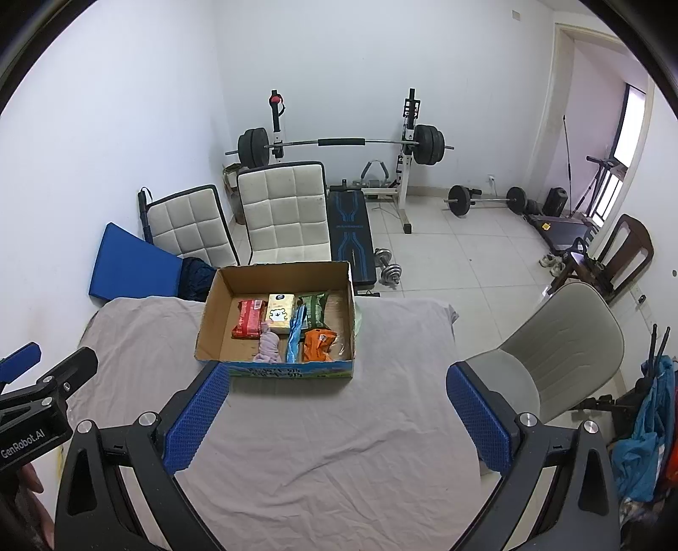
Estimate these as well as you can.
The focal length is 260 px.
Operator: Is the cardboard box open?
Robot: Yes, it's open.
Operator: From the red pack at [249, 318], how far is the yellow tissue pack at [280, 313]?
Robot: about 0.080 meters
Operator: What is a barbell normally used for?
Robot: Lifting weights for exercise.
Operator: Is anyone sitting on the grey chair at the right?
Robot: No, it's empty.
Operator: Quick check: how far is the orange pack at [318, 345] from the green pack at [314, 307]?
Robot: about 0.097 meters
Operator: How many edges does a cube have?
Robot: A cube has twelve edges.
